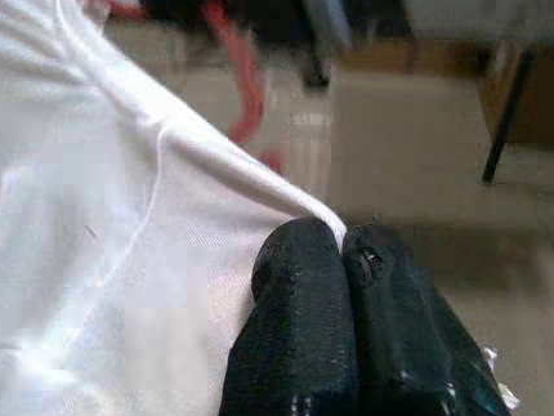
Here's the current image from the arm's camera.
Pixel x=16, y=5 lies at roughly 22.0 cm from the camera.
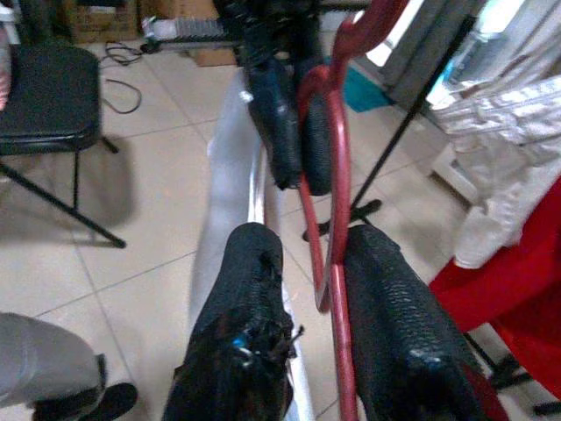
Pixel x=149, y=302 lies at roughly 89.7 cm from the camera.
